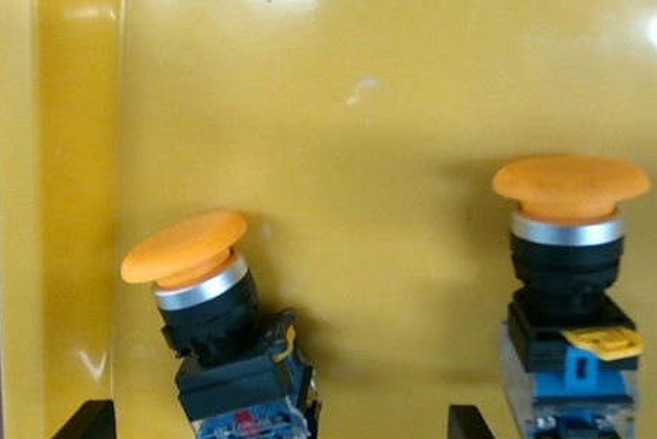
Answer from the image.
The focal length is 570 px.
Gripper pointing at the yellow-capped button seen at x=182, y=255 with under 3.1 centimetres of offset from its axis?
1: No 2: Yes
1
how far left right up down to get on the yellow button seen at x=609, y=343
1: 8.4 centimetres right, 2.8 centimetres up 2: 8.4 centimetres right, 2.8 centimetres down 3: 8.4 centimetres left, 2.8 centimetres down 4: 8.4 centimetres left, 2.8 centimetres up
1
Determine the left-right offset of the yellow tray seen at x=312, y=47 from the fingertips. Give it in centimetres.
0.7 centimetres right.
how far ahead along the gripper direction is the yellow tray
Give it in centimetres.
1.8 centimetres.
